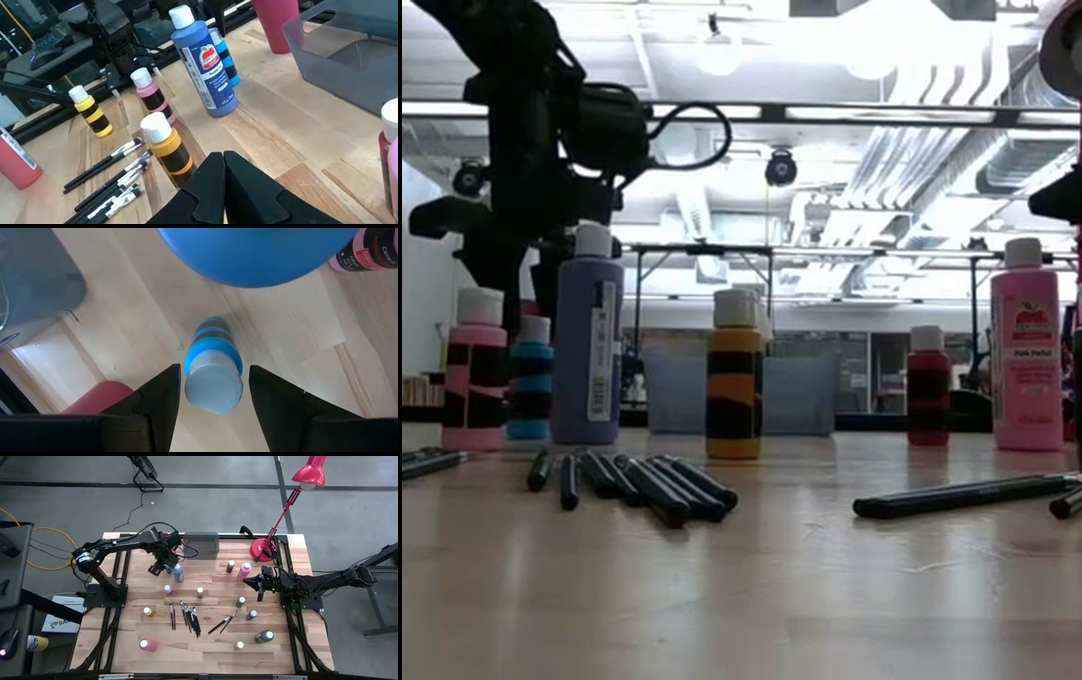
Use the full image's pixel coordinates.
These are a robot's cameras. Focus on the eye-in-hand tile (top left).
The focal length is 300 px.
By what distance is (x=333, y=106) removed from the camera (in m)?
0.369

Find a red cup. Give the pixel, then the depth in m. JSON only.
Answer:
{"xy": [274, 4], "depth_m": 0.480}

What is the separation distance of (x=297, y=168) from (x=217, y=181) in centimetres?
25.8

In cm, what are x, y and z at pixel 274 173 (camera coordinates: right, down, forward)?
(8.1, 6.5, 32.0)

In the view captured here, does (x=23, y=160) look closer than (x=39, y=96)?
Yes

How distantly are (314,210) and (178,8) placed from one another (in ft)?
1.193

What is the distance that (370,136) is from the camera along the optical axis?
0.308m

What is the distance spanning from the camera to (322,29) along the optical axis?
0.481 m

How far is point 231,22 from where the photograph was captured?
0.756 meters

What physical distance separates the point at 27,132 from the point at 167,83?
357 millimetres

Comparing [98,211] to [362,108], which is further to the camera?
[98,211]

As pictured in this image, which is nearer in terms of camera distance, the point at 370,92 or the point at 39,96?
the point at 370,92

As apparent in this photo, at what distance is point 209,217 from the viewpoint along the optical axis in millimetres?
60

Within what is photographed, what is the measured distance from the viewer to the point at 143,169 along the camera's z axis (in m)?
0.420

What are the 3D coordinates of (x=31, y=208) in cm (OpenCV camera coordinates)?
(-25.7, 14.8, 45.5)

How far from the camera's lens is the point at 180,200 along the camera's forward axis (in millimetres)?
68

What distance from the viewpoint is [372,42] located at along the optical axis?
0.447 m

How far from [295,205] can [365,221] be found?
0.722 ft
